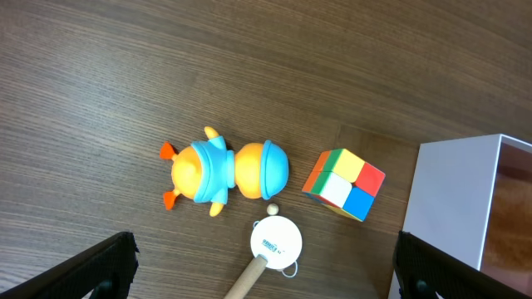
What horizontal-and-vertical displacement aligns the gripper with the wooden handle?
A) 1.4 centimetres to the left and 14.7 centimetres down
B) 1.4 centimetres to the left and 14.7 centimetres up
A
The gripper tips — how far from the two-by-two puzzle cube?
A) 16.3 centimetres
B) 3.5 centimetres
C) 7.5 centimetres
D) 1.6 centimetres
A
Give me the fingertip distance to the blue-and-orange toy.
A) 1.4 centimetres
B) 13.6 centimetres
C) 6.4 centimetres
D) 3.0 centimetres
B
